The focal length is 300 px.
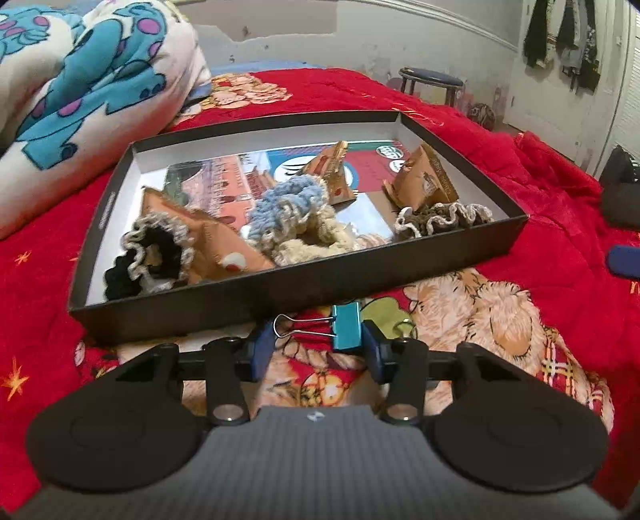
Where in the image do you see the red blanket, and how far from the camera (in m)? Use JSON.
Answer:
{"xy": [552, 192], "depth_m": 0.298}

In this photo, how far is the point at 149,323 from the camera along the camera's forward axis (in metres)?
0.14

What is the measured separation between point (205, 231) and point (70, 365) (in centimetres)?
12.5

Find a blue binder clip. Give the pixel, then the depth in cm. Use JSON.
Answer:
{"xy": [346, 326], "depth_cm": 15.1}

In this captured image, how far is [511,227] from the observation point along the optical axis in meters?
0.19

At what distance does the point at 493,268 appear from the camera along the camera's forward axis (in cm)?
20.1

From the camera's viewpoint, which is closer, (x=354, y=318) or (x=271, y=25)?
(x=354, y=318)

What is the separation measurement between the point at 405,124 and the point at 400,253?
0.23 meters

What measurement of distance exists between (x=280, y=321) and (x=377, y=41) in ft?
5.08

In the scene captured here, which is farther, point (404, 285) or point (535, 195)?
point (535, 195)

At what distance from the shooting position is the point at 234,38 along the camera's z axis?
2.934 ft

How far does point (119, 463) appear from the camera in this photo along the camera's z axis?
3.6cm

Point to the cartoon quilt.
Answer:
(80, 72)

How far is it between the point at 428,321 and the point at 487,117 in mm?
2266

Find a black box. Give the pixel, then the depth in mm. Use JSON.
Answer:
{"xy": [280, 296], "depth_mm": 158}

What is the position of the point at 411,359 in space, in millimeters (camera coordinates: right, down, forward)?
(30, 33, 86)

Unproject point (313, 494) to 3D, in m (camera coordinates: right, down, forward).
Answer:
(0.000, 0.040, 0.038)

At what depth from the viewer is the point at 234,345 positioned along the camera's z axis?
0.10 m

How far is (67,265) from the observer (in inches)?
7.22

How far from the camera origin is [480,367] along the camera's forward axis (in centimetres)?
8.0

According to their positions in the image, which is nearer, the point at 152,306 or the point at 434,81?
the point at 152,306
